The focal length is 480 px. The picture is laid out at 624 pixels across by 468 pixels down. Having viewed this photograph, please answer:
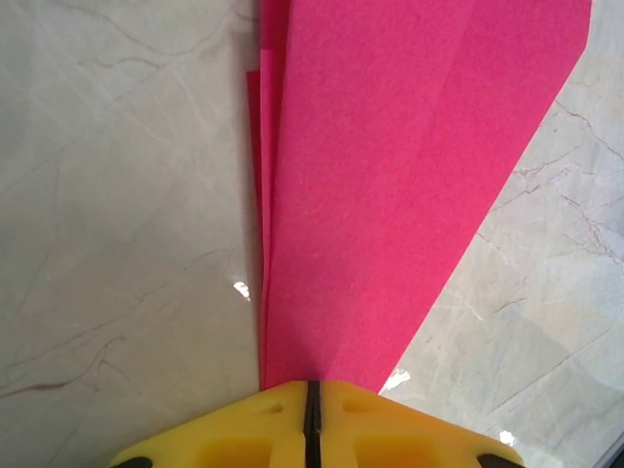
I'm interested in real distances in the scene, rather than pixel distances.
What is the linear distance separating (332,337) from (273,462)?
0.033m

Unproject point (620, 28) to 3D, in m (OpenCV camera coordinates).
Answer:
(0.097, -0.064, 0.147)

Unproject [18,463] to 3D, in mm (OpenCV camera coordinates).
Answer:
(-38, 30, 61)

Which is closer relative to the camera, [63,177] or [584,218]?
[63,177]

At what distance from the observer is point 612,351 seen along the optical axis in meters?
0.232

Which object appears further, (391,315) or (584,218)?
(584,218)

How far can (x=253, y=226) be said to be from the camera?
0.076 metres

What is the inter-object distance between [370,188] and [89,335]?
0.052 m

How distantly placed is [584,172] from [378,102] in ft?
0.353

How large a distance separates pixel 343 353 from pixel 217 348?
3.0cm

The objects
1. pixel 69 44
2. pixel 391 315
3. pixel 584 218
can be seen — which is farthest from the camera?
pixel 584 218

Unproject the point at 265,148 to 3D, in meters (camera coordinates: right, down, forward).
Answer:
(-0.007, -0.013, 0.073)

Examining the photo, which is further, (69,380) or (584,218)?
(584,218)

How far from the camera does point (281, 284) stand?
0.270ft

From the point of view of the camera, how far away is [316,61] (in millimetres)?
73

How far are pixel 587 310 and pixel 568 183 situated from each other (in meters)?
0.070

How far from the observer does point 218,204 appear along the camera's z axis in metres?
0.071

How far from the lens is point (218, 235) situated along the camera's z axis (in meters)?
0.072

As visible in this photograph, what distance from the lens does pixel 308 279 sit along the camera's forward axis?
0.281 feet

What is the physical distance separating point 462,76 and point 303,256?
0.049 metres

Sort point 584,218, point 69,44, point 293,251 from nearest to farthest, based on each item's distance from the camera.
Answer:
point 69,44, point 293,251, point 584,218

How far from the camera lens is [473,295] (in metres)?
0.128

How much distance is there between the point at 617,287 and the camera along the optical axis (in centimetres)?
21.3
